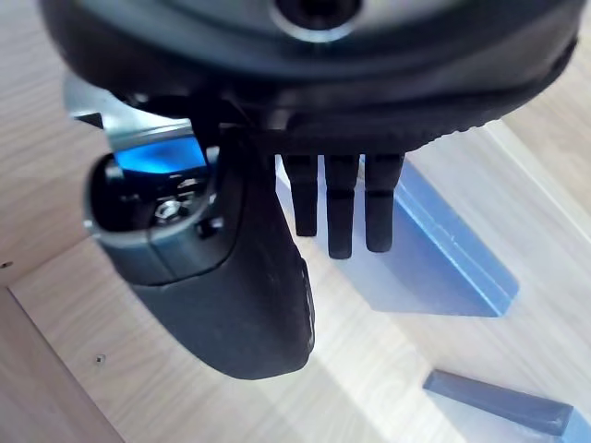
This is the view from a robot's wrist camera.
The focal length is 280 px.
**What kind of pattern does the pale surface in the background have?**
It has a light wood grain pattern.

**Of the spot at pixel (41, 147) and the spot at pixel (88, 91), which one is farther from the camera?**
the spot at pixel (41, 147)

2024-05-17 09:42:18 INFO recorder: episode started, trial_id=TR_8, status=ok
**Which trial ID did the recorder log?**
The recorder logged trial ID TR_8.

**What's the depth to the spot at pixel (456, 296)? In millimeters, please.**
231 mm

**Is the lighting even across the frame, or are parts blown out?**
It's uneven, with some of the pale surface washed out by bright light.

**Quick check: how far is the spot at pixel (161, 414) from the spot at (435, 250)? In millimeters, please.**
402 mm

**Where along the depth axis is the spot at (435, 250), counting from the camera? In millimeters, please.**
214 mm

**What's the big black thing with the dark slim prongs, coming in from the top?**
the robot's hand or gripper

